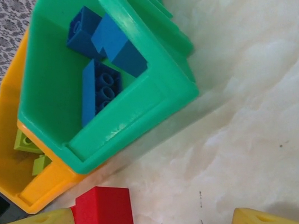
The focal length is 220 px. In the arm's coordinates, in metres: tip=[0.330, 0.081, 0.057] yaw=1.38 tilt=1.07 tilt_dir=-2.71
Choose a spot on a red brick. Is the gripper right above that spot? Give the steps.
Red brick: at (104, 215)
Where the gripper would land: (215, 217)
Gap right in the picture: about -0.073 m
Gap up in the picture: about 0.002 m
Picture right, in the arm's axes = (cos(yaw), sin(yaw)) = (cos(1.38), sin(1.38)) = (0.190, 0.982)
Picture up, in the arm's axes = (-sin(yaw), cos(yaw)) = (-0.982, 0.190)
Move = gap right * picture right + gap up * picture up = -0.073 * (0.190, 0.982) + 0.002 * (-0.982, 0.190) = (-0.016, -0.071) m
Goal = tip + move = (0.330, 0.081) + (-0.016, -0.071) = (0.314, 0.010) m
Length of the move = sqrt((-0.016)^2 + (-0.071)^2) = 0.073 m
Lined up (within 0.02 m)? 0.073 >= 0.02, so no
